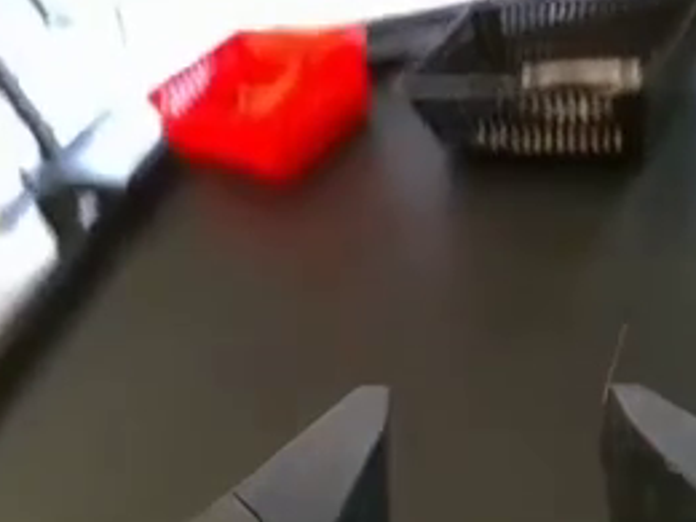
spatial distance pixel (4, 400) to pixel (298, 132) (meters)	0.245
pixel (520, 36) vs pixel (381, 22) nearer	pixel (520, 36)
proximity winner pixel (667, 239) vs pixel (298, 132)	pixel (667, 239)
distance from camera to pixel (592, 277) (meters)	0.409
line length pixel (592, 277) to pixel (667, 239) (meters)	0.041
